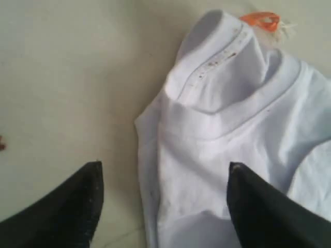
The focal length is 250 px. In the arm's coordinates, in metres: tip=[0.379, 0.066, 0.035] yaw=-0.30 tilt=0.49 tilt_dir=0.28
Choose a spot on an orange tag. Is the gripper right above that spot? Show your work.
Orange tag: pixel (261, 20)
Spot straight below the gripper: (131, 151)
Error right in the image ~ 0.112 m
Error up in the image ~ 0.098 m
Image right, in the arm's axes = (cos(yaw), sin(yaw)) = (cos(-0.30), sin(-0.30)) = (0.955, -0.296)
Image up, in the arm's axes = (-sin(yaw), cos(yaw)) = (0.296, 0.955)
Move = error right * image right + error up * image up = 0.112 * (0.955, -0.296) + 0.098 * (0.296, 0.955) = (0.136, 0.060) m
New position = tip + move = (0.379, 0.066) + (0.136, 0.060) = (0.515, 0.126) m
Distance to move = sqrt(0.136**2 + 0.060**2) = 0.149 m
Lined up (within 0.02 m)? 0.149 >= 0.02, so no
